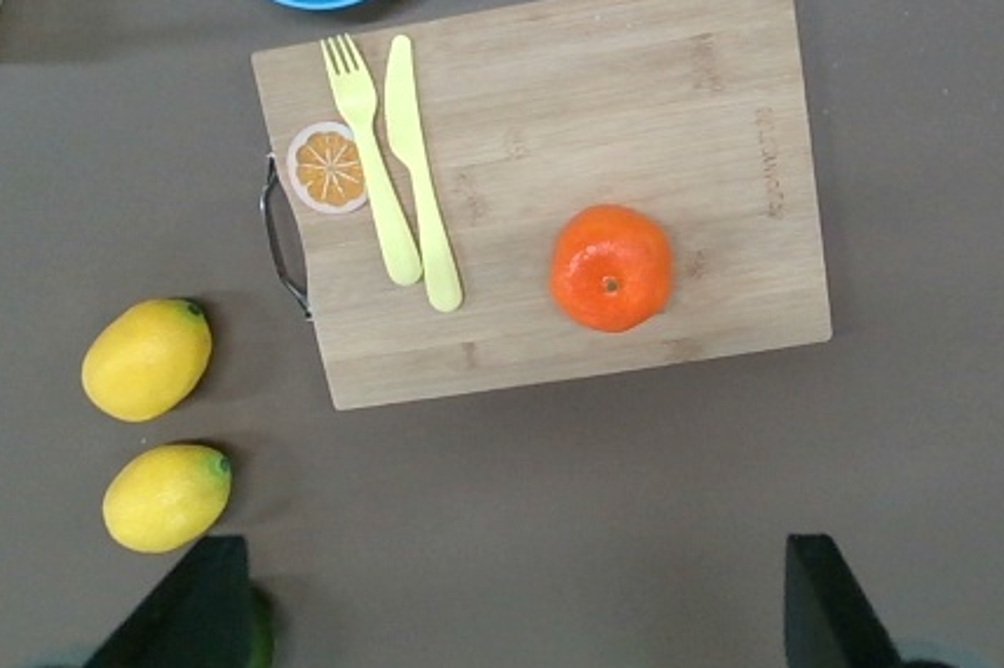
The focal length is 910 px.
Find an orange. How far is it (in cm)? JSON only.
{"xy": [613, 258], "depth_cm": 51.0}
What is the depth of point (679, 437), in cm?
60.4
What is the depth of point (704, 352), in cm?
57.7
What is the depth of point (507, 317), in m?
0.578
